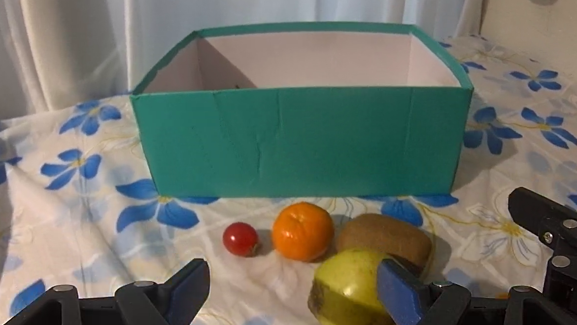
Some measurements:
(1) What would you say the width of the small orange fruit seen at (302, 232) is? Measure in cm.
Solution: Roughly 4.4 cm.
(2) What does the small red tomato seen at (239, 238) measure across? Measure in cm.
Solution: Roughly 2.7 cm.
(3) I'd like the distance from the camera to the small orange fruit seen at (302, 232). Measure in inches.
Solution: Roughly 10.2 in.
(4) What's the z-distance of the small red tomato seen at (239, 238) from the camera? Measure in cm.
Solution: Roughly 27.3 cm.
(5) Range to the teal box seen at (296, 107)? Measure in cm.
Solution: Roughly 27.6 cm.
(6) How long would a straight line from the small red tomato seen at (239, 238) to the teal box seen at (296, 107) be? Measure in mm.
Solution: Roughly 108 mm.
